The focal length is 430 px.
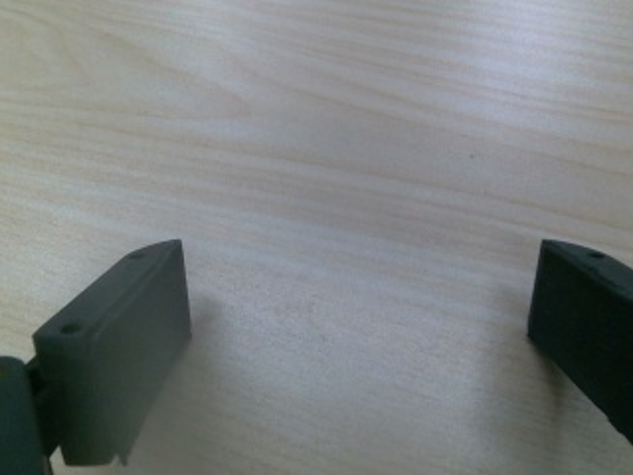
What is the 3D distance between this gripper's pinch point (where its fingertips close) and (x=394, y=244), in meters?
0.011

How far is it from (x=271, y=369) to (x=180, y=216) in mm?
48

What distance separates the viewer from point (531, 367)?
0.098 metres

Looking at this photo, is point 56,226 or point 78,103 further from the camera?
point 78,103

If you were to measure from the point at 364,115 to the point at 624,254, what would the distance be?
8.1cm

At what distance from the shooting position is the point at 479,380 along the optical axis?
0.097 meters

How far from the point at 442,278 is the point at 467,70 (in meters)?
0.078

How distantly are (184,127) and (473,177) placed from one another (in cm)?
8.8

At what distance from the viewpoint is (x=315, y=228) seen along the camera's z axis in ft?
0.379

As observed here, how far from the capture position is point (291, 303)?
106mm

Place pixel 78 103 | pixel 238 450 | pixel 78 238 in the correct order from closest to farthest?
pixel 238 450 < pixel 78 238 < pixel 78 103

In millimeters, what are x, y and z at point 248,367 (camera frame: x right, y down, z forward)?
(-16, 30, 99)

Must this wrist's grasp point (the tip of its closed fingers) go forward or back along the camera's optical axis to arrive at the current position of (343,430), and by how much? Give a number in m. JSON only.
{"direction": "back", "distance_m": 0.020}

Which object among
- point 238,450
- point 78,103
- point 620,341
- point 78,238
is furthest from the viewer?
point 78,103

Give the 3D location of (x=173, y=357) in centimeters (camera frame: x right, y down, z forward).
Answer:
(-3.2, 2.7, 9.7)

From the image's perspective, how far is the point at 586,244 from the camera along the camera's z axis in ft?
0.369

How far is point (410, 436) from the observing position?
9.2cm

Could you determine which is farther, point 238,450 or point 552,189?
point 552,189

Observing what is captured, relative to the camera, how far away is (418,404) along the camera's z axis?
95mm

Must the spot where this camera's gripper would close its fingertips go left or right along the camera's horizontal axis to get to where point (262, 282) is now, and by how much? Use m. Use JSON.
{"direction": "left", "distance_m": 0.024}

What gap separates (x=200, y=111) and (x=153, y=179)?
28 mm

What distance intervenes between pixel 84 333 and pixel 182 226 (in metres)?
0.063

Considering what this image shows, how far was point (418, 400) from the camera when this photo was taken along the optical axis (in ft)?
0.312

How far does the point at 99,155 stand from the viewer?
0.128 meters

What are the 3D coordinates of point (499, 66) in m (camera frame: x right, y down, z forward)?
(0.062, -0.058, 0.144)

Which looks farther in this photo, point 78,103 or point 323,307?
point 78,103

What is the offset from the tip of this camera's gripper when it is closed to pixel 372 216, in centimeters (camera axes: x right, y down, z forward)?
(0.5, -1.2, 0.5)
